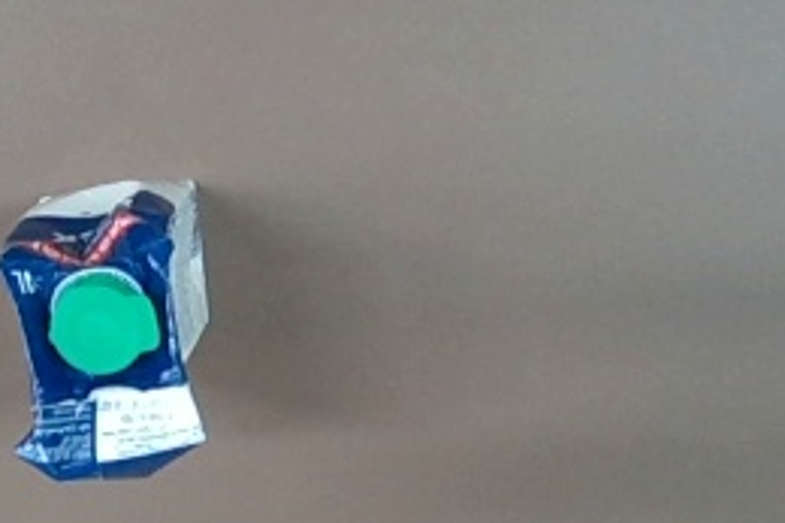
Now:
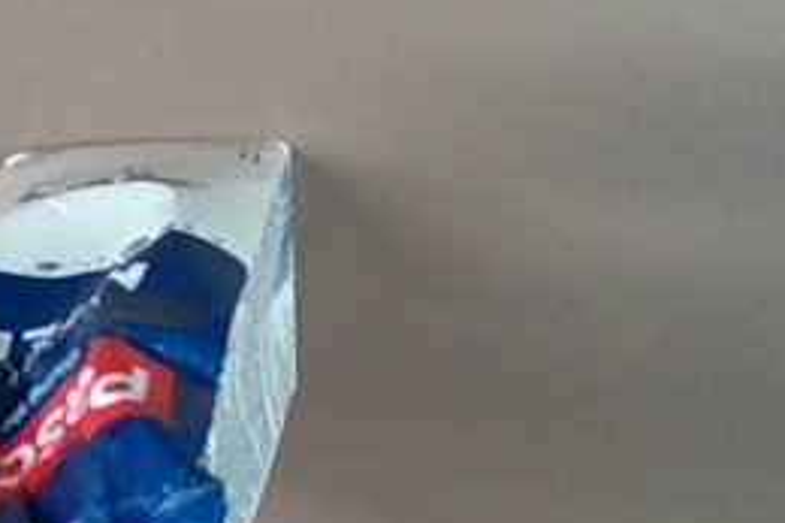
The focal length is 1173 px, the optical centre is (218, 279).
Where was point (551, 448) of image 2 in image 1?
[356, 346]
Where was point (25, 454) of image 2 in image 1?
[93, 257]
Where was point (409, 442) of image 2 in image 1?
[276, 349]
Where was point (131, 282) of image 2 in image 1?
[127, 204]
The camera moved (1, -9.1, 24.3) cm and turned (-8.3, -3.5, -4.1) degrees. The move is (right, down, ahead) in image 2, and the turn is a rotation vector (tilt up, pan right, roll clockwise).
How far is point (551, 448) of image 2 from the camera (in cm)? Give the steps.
Match in image 1: (356, 346)
Lens distortion: small
With the camera's turn undone = (356, 346) rotated by (8.3, 3.5, 4.1) degrees = (431, 188)
Parallax in y = 188 − 448 = -260 px
Pixels from centre = 188 − 279 = -91 px
Depth = (focal length × move down − pixels from centre × move ahead) ÷ parallax = (1173 × (-9.1) − (-91) × 24.3) ÷ (-260) = (-10674.3 − (-2211.3)) ÷ (-260) = -8463 ÷ (-260) = 32.5 cm
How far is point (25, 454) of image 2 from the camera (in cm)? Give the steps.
Match in image 1: (93, 257)
Lens distortion: small
With the camera's turn undone = (93, 257) rotated by (8.3, 3.5, 4.1) degrees = (172, 79)
Parallax in y = 79 − 454 = -375 px
Pixels from centre = 79 − 279 = -200 px
Depth = (focal length × move down − pixels from centre × move ahead) ÷ parallax = (1173 × (-9.1) − (-200) × 24.3) ÷ (-375) = (-10674.3 − (-4860)) ÷ (-375) = -5814.3 ÷ (-375) = 15.5 cm
